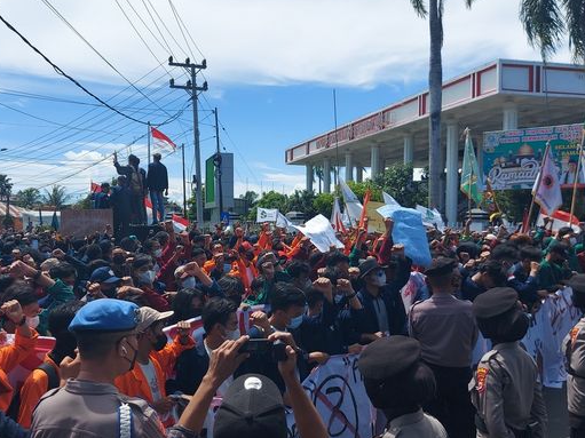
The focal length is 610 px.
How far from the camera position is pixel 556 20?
23.6m

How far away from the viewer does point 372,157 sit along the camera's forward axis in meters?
41.7

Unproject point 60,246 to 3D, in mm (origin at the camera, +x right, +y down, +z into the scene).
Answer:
(-4628, 547, 11865)

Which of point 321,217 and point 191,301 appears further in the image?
point 321,217

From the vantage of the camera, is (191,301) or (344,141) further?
(344,141)

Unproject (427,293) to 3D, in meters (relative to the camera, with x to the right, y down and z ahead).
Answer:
(1.66, 0.92, 7.54)

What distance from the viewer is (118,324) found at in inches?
92.3

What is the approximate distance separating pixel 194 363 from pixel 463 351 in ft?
6.64

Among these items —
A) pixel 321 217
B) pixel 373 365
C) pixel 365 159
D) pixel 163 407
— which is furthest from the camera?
pixel 365 159

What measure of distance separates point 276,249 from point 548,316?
4.66 meters

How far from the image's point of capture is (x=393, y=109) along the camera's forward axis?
33968 mm

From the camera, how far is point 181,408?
3475 mm

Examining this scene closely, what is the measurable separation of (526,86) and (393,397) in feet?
84.2

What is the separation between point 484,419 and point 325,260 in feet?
17.3

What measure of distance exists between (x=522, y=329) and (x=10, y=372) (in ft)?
9.91

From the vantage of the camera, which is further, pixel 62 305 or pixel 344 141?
pixel 344 141

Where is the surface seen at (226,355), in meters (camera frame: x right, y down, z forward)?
(-0.22, 0.45, 1.99)

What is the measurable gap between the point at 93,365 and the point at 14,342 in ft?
5.65

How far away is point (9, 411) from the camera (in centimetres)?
335

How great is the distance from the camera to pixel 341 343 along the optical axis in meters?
5.15

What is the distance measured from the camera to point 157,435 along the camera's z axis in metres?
2.17

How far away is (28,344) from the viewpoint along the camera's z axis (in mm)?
3661

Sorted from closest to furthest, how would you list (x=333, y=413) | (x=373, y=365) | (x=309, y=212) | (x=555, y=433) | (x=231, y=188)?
(x=373, y=365), (x=333, y=413), (x=555, y=433), (x=231, y=188), (x=309, y=212)
